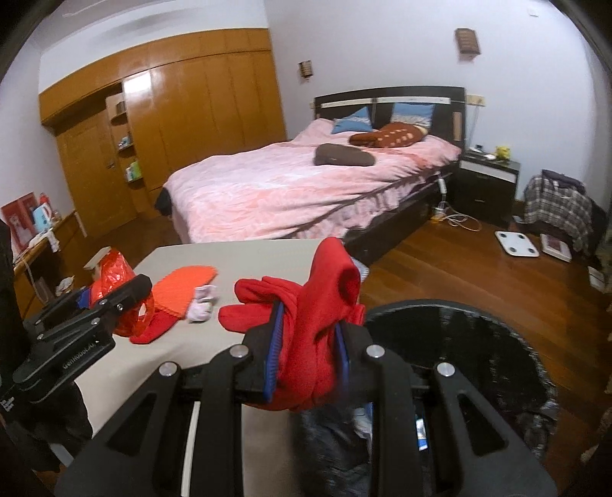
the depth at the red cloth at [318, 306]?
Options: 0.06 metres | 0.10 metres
0.10 metres

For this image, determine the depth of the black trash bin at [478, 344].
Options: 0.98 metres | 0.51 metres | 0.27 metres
0.27 metres

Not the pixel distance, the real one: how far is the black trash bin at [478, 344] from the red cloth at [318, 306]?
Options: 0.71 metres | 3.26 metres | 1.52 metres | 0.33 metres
0.33 metres

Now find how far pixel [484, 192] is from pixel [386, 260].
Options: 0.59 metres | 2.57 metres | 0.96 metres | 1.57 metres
0.96 metres

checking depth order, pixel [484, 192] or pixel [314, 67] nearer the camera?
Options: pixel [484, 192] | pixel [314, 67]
pixel [484, 192]

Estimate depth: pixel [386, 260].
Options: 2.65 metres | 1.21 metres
1.21 metres

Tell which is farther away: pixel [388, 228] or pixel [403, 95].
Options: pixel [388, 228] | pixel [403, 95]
pixel [403, 95]

